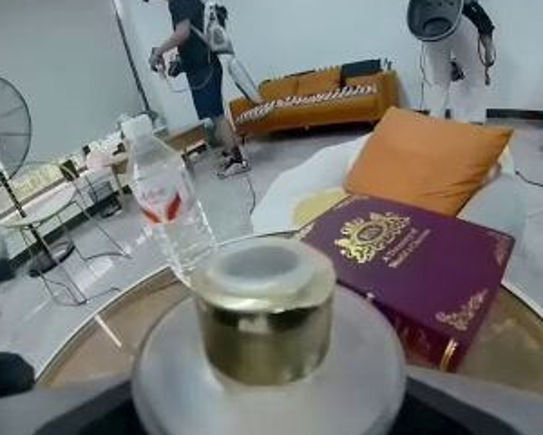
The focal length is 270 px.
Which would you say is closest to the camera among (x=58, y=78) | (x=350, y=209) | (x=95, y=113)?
(x=350, y=209)

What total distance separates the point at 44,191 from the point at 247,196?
2141mm

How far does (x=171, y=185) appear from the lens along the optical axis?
302mm

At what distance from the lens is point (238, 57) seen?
3364 mm

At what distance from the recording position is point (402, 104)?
275.3 centimetres

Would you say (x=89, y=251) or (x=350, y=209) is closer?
(x=350, y=209)

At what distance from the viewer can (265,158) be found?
103.07 inches

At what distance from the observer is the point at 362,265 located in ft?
0.876

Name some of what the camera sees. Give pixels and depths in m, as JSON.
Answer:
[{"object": "sofa", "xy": [312, 102], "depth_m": 2.645}, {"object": "orange cushion", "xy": [424, 167], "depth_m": 0.732}]

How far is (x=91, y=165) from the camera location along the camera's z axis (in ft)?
8.521

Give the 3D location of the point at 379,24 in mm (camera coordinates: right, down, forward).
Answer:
(1103, -2002, 2420)

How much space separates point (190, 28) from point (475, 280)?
84.85 inches

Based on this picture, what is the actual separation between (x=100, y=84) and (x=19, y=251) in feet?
6.454

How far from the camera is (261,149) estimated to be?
2975 millimetres

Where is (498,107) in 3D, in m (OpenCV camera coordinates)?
(2.277, -1.135, 2.208)

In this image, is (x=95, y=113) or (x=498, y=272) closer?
(x=498, y=272)

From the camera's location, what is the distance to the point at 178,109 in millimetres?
3279

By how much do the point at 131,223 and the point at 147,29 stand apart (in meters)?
2.433
